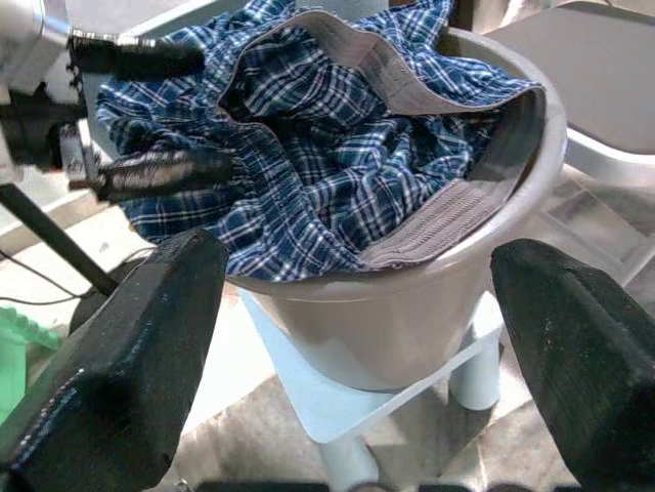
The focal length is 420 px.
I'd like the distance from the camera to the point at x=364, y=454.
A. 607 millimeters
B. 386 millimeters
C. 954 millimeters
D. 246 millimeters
A
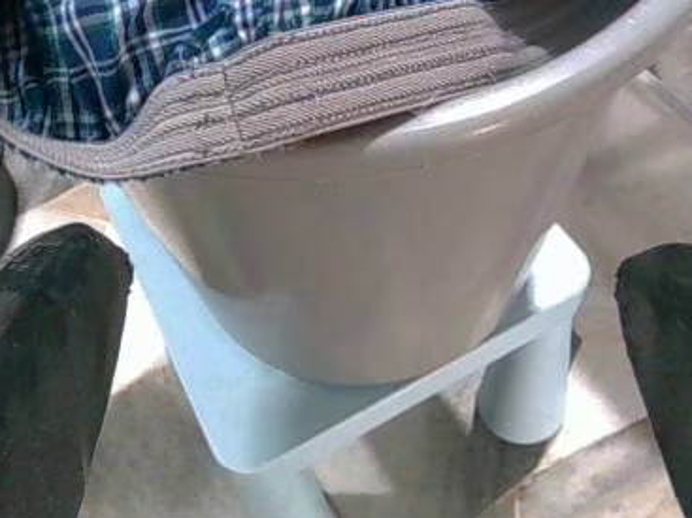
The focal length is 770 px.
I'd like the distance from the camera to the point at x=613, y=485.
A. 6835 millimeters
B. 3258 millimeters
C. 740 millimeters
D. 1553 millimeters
C
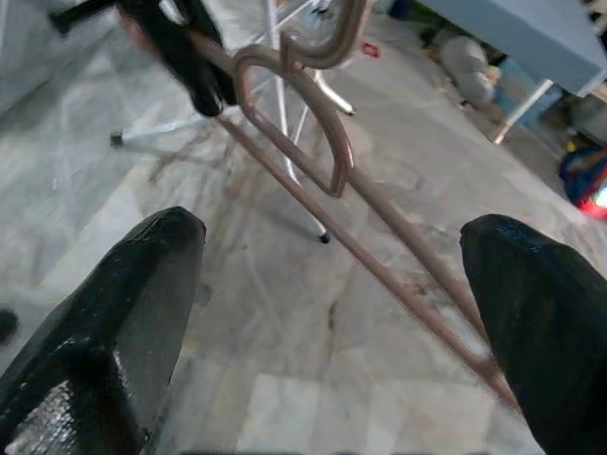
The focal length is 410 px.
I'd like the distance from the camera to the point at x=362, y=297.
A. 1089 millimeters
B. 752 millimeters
A
